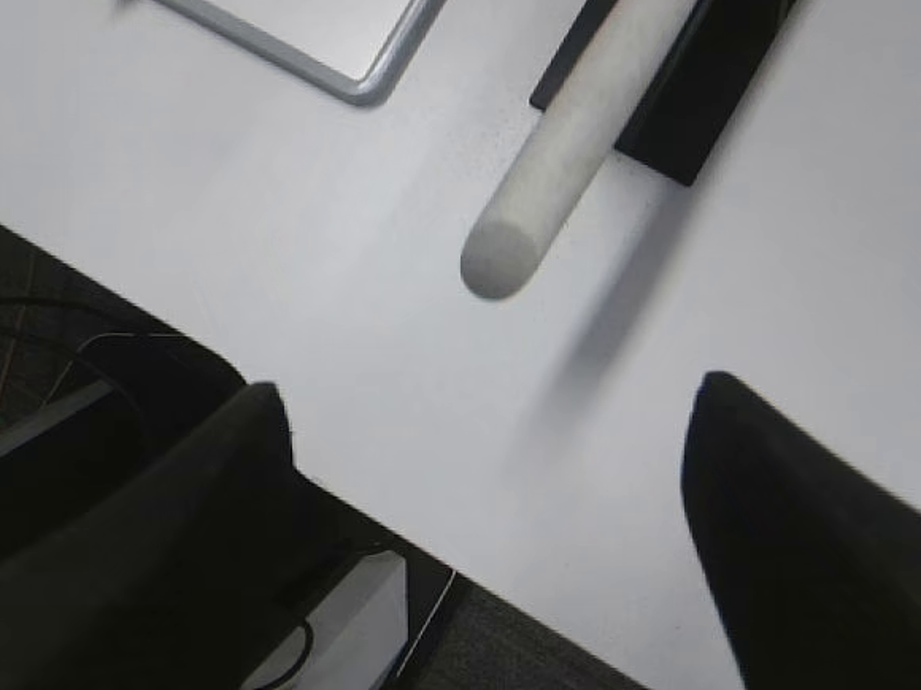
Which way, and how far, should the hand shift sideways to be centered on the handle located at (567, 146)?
right 2.0 centimeters
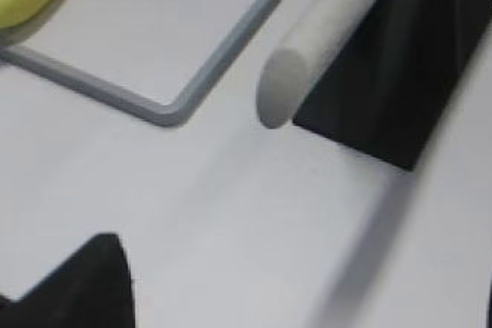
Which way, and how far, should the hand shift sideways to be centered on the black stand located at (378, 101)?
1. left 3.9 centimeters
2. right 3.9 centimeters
2.
